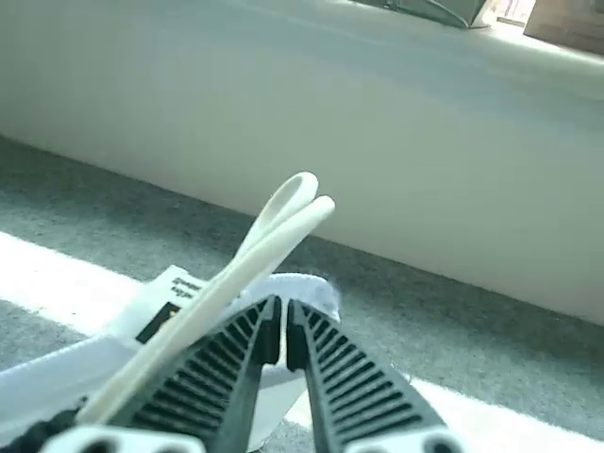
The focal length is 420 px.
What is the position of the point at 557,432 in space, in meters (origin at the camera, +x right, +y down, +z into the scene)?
(0.205, 0.173, 0.357)

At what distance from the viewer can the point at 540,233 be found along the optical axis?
1.526ft

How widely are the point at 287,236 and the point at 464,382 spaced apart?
1.090 ft

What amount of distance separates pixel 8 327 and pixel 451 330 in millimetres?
404

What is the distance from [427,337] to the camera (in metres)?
0.43

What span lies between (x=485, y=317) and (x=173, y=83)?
1.458ft

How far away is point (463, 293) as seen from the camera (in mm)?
500

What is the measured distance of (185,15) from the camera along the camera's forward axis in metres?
0.45

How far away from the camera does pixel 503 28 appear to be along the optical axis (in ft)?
1.36

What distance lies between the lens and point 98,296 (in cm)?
39.3

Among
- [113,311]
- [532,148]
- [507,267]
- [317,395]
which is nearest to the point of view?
[317,395]

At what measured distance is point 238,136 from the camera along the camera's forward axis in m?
0.51

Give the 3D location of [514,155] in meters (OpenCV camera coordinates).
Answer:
(0.205, -0.073, 0.433)

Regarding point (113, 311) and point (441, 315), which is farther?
point (441, 315)

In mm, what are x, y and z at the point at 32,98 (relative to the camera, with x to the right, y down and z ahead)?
(-376, -173, 572)

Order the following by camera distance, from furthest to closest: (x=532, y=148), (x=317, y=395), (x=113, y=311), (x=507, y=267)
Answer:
1. (x=507, y=267)
2. (x=532, y=148)
3. (x=113, y=311)
4. (x=317, y=395)

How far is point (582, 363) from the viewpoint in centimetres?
43.4

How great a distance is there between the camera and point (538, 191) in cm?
44.4

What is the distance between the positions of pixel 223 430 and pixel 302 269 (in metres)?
0.40

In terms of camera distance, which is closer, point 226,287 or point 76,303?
point 226,287

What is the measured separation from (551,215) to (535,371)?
0.16m

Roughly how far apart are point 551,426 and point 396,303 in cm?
17.3

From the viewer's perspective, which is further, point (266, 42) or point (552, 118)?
point (266, 42)
